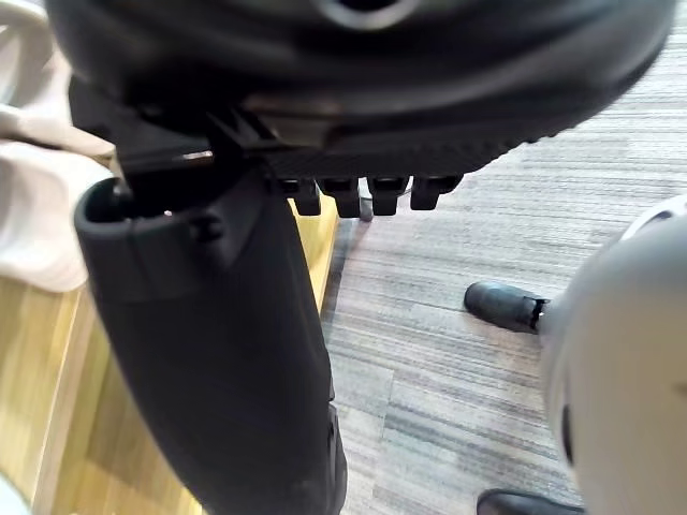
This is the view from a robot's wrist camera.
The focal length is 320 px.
Q: What depth would a depth sensor at the camera report for the spot at pixel column 655, row 312 (centimetres)? Digits only.
A: 13.7
Q: Where along the depth axis is the spot at pixel column 58, row 200, counting from the camera (centimetres)? Digits only.
A: 19.8
Q: the depth at the spot at pixel column 37, row 108 (centimetres)? Digits only.
A: 22.4
Q: please estimate depth for the spot at pixel column 104, row 115
In centimetres, please. Digits only.
A: 4.7
